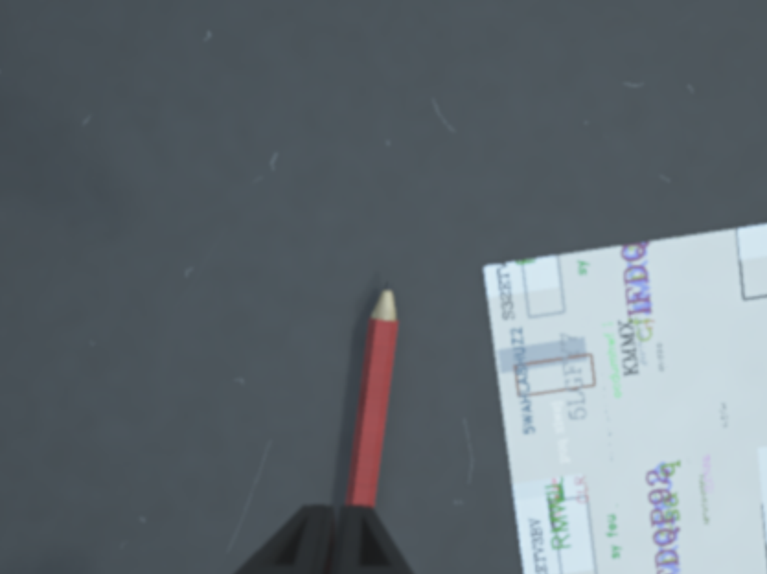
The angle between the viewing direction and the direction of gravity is 2°.
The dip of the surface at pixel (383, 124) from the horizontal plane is 0°.
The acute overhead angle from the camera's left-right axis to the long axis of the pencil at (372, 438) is 83°.
